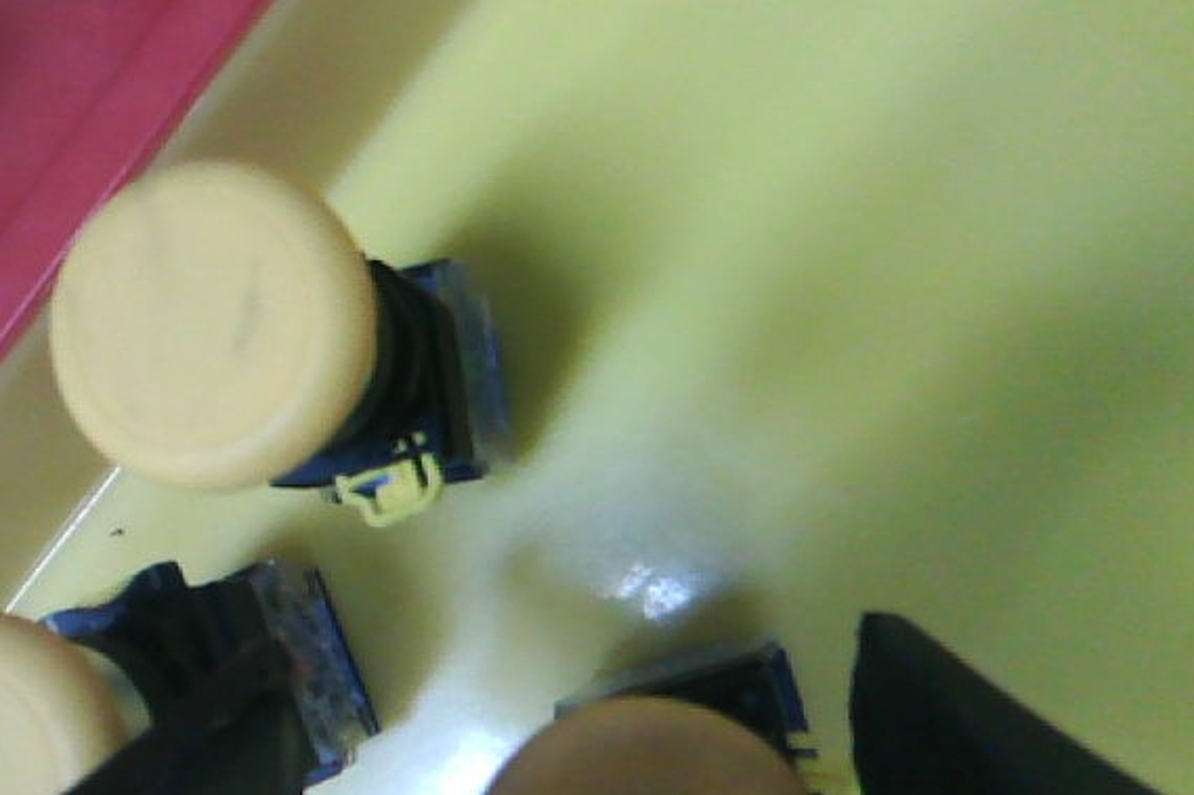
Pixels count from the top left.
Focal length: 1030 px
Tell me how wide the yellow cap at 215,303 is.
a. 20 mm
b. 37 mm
b. 37 mm
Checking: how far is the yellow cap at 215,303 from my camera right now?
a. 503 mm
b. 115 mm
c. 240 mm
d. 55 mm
b. 115 mm
